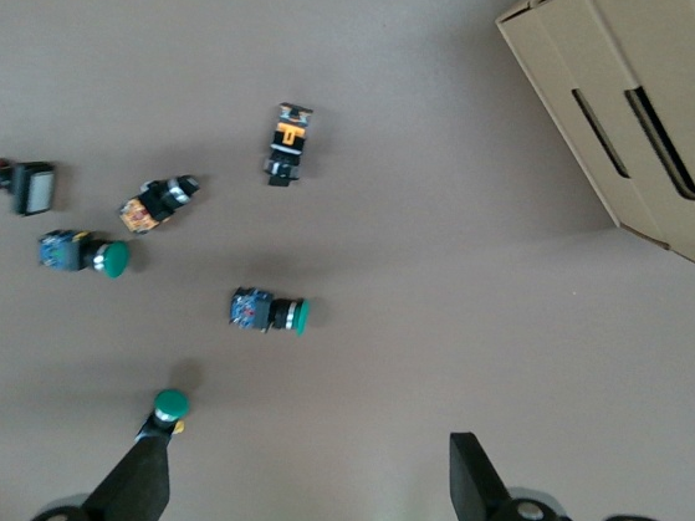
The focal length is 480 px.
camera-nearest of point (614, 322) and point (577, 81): point (577, 81)
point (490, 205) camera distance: 492 mm
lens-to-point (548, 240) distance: 504 mm
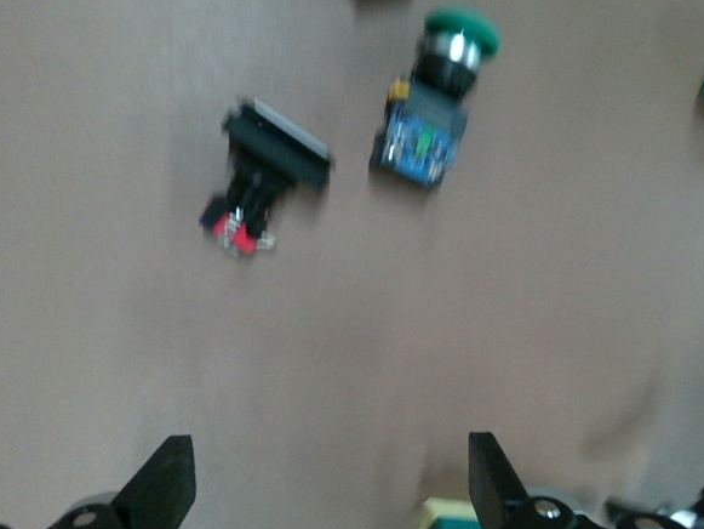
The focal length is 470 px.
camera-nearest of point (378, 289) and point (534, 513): point (534, 513)
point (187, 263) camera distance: 231 mm
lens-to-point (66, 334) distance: 223 mm
